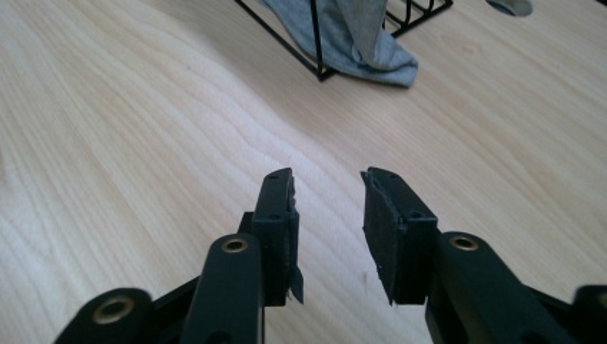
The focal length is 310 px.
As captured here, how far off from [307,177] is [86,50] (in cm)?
16.3

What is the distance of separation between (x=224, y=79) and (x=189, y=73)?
0.88 inches

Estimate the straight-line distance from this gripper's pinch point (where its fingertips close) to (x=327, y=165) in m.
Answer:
0.07

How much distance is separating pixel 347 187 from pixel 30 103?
0.18 metres

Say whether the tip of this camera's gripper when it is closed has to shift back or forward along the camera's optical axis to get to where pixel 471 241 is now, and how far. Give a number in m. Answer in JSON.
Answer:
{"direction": "back", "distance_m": 0.045}

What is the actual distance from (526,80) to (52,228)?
323 millimetres

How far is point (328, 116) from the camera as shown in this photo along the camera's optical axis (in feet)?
0.65

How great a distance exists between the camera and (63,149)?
0.540ft

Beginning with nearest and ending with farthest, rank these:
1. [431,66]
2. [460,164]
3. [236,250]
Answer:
[236,250]
[460,164]
[431,66]

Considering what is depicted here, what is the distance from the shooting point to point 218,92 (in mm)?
196

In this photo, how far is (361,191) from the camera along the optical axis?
0.17 metres

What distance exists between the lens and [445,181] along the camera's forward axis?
18.6 cm

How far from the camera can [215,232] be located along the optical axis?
15.4 centimetres

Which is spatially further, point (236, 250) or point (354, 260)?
point (354, 260)

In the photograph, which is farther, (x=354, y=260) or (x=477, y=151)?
(x=477, y=151)

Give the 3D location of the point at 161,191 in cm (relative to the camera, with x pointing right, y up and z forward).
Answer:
(-7.4, -1.0, 16.1)

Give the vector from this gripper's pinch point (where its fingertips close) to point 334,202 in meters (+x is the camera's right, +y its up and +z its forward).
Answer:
(0.008, -0.010, 0.057)

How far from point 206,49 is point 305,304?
0.17 metres

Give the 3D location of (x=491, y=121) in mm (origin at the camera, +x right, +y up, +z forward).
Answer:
(131, 35, 215)

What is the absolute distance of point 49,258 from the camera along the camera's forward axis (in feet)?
0.46

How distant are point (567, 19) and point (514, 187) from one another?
21.8 cm

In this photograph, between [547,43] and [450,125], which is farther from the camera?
[547,43]

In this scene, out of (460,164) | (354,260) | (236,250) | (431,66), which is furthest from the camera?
(431,66)

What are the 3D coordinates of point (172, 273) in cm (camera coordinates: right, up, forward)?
(-6.0, -4.7, 14.4)

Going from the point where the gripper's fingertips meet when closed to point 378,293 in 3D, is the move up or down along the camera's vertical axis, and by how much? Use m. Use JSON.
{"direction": "down", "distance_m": 0.052}

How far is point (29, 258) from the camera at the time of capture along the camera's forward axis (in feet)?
0.46

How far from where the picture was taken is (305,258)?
0.504 ft
